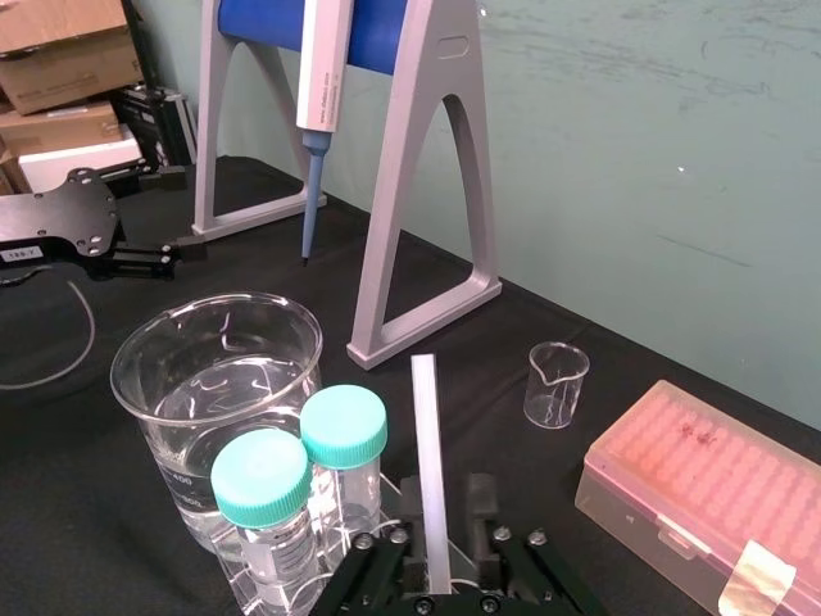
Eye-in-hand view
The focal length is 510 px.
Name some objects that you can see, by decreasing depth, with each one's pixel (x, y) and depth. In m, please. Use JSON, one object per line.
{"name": "cardboard box", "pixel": [10, 170], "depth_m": 1.458}
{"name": "cardboard box", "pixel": [95, 122], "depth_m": 1.456}
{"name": "cardboard box", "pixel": [44, 172], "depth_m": 1.441}
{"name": "cardboard box", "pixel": [53, 53], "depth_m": 1.400}
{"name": "small glass beaker", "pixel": [558, 371], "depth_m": 0.354}
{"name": "white pipette", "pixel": [326, 26], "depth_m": 0.327}
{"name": "gray pipette stand", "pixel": [439, 58], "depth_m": 0.309}
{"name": "small glass beaker", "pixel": [203, 374], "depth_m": 0.278}
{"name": "pink pipette tip box", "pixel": [684, 484], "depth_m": 0.259}
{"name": "vial with teal cap", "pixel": [343, 429], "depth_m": 0.193}
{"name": "vial with teal cap", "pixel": [261, 480], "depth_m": 0.174}

